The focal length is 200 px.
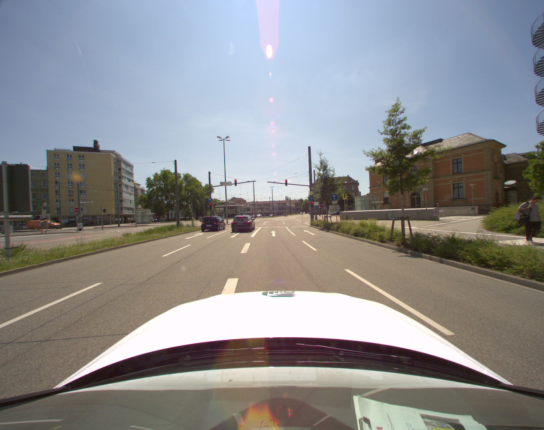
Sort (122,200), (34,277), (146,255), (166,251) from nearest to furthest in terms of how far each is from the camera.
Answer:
(34,277) < (146,255) < (166,251) < (122,200)

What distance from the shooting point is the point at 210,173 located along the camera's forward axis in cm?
2690

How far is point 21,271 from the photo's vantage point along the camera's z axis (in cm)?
571

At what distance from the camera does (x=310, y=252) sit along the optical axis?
26.8ft

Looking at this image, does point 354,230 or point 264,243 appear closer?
point 264,243

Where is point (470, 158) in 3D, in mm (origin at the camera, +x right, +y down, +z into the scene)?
(31014, -8693, 32480)

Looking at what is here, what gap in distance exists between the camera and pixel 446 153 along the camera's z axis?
7613 millimetres

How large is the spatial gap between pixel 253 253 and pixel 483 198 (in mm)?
40426

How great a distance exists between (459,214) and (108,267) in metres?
37.6

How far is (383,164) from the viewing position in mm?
9276

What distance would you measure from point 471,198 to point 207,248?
1638 inches

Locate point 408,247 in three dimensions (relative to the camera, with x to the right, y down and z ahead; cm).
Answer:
(533, 131, 814)

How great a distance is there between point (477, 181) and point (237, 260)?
41.7 metres

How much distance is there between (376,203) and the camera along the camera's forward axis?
38.4 metres

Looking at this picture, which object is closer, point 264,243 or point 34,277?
point 34,277

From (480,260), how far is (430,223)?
51.6 ft

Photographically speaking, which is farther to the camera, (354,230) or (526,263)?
(354,230)

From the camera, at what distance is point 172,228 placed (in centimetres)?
1951

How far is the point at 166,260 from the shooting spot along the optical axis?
23.3ft

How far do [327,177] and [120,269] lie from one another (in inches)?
705

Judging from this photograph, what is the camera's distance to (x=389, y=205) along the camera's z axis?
144 feet

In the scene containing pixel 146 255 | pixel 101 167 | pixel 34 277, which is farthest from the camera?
pixel 101 167

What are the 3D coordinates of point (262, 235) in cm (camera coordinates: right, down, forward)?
(-100, 158, 1482)
